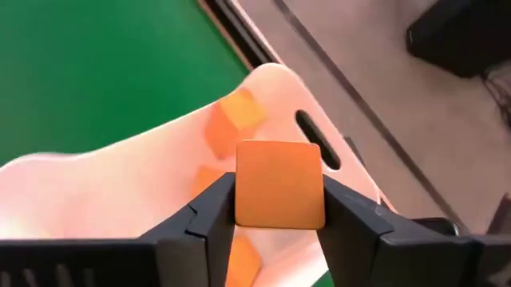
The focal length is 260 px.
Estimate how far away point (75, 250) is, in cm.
3.4
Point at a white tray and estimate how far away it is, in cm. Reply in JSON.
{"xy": [95, 191], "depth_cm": 17.7}
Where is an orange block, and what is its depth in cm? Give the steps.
Position in the image: (279, 185)
Edges: (235, 184), (322, 184)
Size in the image = 322 - 235 = 87 px
Actual size ≈ 3.0 cm
Depth = focal length × actual size / size in the image = 260 × 3.0 / 87 = 9.0 cm
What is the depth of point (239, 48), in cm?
31.0
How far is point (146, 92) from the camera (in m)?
0.25
